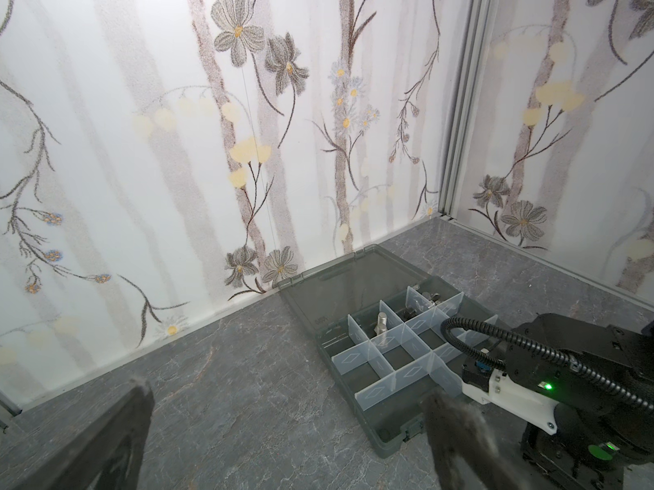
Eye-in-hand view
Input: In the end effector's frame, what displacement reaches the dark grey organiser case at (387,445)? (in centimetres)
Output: right 13.0, then down 28.9, then forward 14.0
